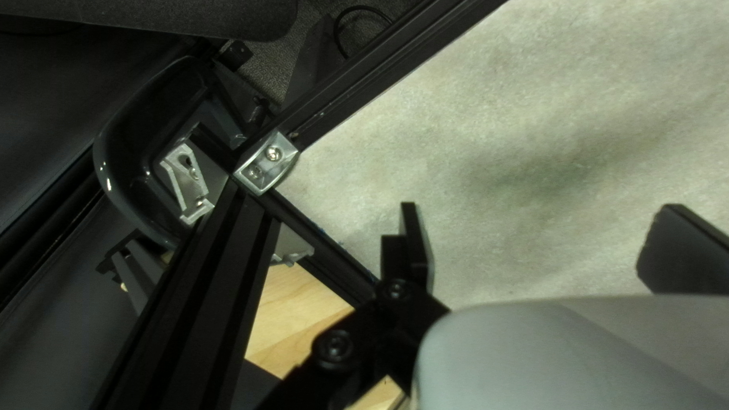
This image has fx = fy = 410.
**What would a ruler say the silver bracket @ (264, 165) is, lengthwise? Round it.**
Roughly 3 centimeters.

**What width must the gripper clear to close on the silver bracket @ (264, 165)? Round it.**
Roughly 2 centimeters.

